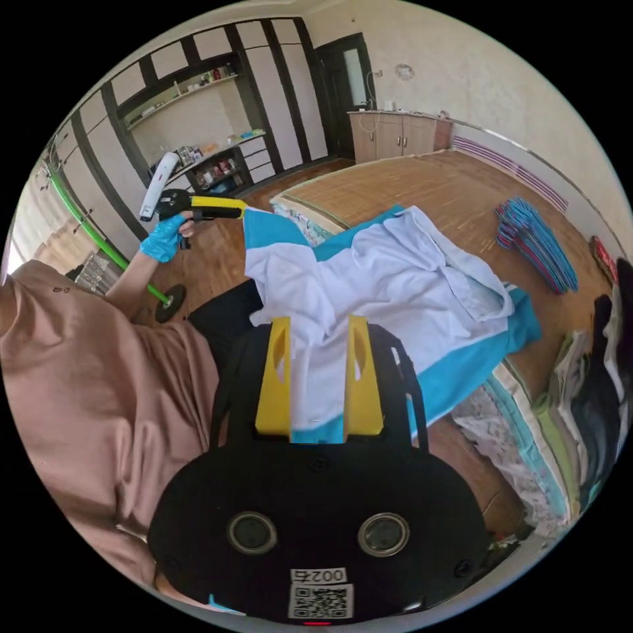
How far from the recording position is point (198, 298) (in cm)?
140.2

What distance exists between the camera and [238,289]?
37.4 cm

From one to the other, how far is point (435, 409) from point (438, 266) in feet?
1.038

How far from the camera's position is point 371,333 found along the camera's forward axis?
0.325ft

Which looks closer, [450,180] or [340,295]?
[340,295]

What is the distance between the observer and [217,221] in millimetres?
2141

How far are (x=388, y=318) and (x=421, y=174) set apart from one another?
3.340 ft

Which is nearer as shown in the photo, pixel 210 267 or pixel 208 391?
pixel 208 391

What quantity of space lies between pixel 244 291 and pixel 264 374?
33.0 centimetres

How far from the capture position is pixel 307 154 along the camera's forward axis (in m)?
2.397

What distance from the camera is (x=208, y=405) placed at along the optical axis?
0.710 ft

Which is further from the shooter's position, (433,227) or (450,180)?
(450,180)

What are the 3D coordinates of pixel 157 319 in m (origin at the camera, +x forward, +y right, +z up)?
(1.380, -1.571, -0.007)

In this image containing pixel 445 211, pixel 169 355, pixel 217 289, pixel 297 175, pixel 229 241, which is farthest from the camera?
pixel 297 175

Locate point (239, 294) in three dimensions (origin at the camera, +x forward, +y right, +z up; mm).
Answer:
(365, -167, 51)

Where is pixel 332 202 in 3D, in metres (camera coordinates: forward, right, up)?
(0.651, 0.054, 0.466)

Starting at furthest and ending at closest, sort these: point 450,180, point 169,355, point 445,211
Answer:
point 450,180 → point 445,211 → point 169,355

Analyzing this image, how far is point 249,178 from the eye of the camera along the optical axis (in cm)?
225.5

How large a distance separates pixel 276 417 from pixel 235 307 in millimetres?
326

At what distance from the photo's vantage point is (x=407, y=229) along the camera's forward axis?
0.427 metres

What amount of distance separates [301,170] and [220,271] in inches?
96.53

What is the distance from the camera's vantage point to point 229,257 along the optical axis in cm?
160.0

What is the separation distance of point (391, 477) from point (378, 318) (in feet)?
1.050
